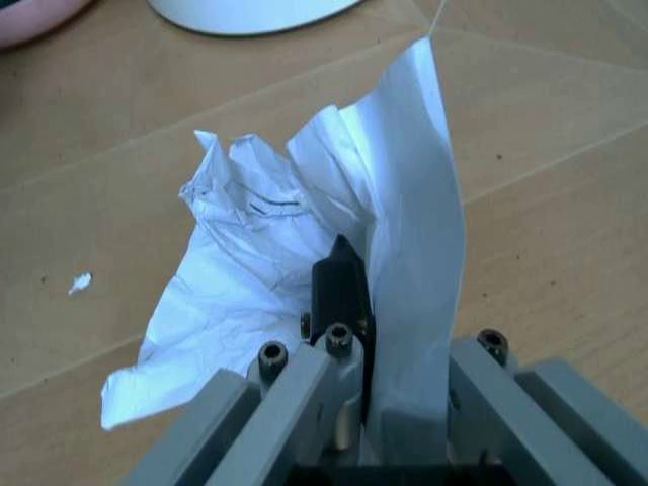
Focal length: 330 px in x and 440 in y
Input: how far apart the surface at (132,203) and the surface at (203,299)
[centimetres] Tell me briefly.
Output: roughly 12.4 centimetres
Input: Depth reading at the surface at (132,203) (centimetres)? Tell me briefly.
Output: Close to 24.9 centimetres.
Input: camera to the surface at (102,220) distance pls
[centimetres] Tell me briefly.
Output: Approximately 24.6 centimetres.
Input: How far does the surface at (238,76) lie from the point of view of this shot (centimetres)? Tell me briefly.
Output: The camera is 29.6 centimetres from the surface at (238,76).
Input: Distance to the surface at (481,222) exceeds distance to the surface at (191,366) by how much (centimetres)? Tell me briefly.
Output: Something like 4.8 centimetres.
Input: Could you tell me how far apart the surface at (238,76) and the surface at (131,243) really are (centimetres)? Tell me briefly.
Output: The distance is about 14.4 centimetres.
